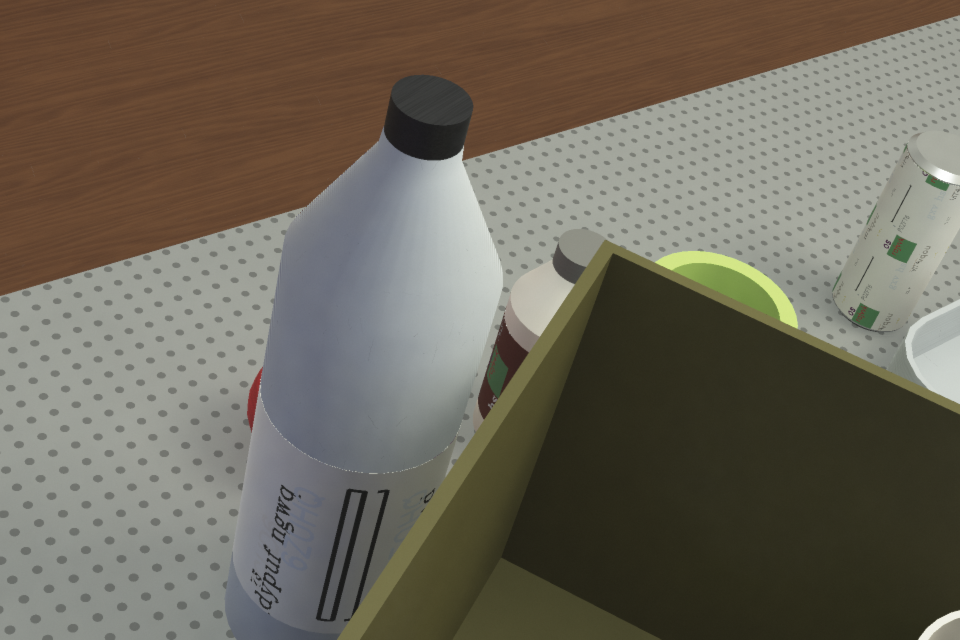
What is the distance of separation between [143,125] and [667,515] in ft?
5.190

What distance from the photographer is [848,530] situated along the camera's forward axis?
67.5 centimetres

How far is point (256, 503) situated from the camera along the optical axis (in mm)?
653

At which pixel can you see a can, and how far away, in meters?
(903, 235), 0.937 meters

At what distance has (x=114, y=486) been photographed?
30.30 inches

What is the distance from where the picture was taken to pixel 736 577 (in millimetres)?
722

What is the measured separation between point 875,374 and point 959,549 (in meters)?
0.097

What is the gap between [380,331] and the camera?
0.555 metres

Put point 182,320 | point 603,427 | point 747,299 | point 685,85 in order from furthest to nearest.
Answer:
point 685,85 → point 747,299 → point 182,320 → point 603,427

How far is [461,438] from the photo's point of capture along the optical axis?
2.774 feet

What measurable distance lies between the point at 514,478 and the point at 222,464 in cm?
19.3

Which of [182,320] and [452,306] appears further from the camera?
[182,320]

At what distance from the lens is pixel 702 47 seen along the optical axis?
2.632 meters

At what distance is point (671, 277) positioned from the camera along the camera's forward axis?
2.091ft

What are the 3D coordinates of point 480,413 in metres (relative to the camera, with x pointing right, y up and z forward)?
(0.000, -0.053, 0.842)

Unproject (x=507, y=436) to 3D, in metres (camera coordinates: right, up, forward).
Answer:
(0.011, -0.046, 0.588)

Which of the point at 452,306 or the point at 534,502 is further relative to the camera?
the point at 534,502

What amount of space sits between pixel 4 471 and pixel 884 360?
55.2cm
